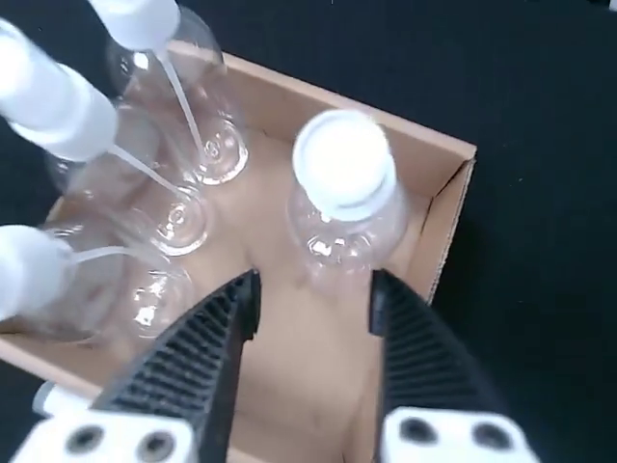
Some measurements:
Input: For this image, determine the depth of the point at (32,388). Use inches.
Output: 8.6
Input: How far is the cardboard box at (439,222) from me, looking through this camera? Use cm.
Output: 20.1
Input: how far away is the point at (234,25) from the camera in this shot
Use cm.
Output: 27.2
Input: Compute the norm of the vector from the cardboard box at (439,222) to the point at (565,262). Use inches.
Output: 2.9
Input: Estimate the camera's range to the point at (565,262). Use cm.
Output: 22.0
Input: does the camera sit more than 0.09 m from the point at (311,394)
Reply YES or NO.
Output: YES.
